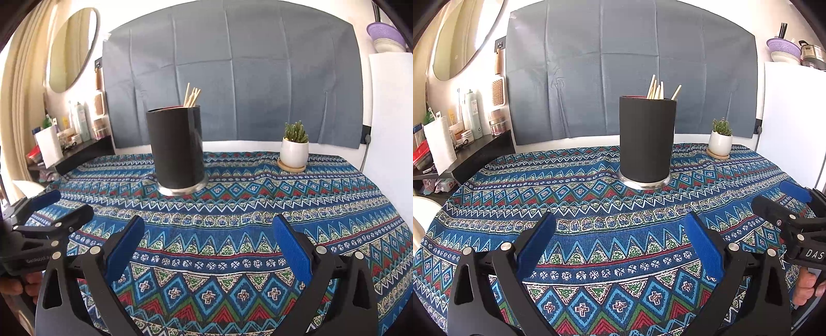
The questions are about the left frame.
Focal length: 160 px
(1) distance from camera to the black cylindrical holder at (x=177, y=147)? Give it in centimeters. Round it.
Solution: Somewhere near 28 cm.
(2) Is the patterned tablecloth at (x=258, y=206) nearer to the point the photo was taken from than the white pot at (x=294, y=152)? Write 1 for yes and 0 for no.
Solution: 1
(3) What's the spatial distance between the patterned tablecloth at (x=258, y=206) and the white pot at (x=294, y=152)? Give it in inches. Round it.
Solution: The distance is about 7 in.
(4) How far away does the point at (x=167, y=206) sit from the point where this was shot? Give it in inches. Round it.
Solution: Depth: 11 in.
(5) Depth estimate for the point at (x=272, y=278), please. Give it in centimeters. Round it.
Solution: About 14 cm.
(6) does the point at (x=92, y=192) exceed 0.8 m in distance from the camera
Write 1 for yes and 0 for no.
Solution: 0
